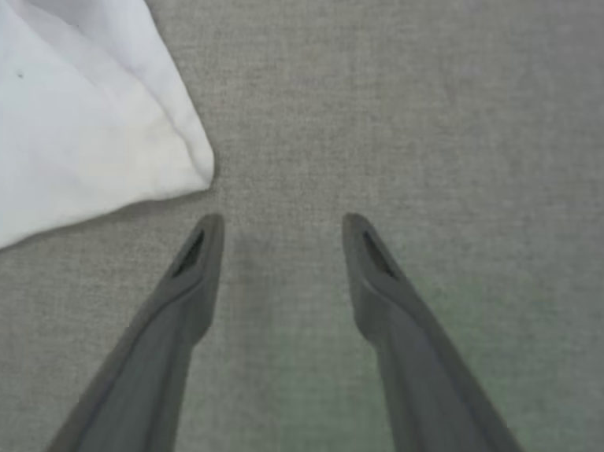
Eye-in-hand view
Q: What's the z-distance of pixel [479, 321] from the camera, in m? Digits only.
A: 0.132
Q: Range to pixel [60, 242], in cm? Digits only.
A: 13.7
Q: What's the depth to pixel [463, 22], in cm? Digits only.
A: 15.1
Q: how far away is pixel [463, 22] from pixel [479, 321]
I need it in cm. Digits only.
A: 11.5
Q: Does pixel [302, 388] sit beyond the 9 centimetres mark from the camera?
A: yes
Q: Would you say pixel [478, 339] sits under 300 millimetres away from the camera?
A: yes
